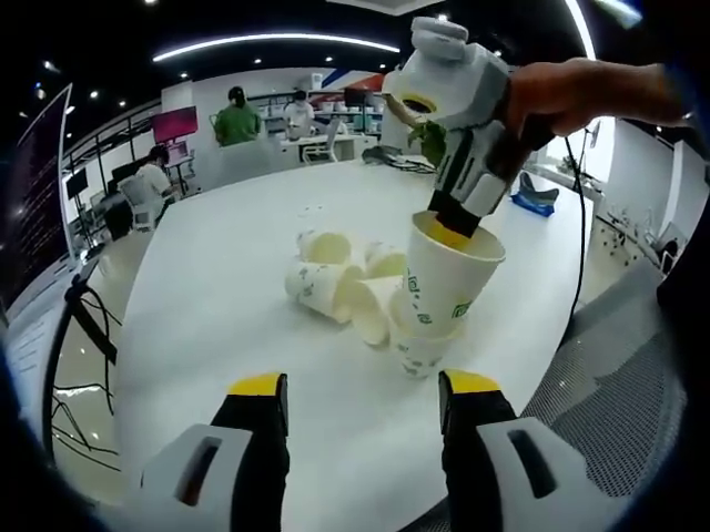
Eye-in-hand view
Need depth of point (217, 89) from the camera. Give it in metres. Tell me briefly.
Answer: The estimated depth of point (217, 89) from the camera is 2.751 metres.
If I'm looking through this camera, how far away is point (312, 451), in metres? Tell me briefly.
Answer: Seen from the camera, point (312, 451) lies at a depth of 0.158 metres.
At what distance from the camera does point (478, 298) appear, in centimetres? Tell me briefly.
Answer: The camera sees point (478, 298) at a depth of 32.1 centimetres.
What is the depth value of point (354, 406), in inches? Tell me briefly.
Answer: In this image, the depth of point (354, 406) is roughly 7.9 inches.
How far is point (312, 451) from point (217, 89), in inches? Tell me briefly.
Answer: The real-world distance between point (312, 451) and point (217, 89) is approximately 195.7 inches.
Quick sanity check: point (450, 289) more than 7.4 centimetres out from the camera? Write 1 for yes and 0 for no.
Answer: 1
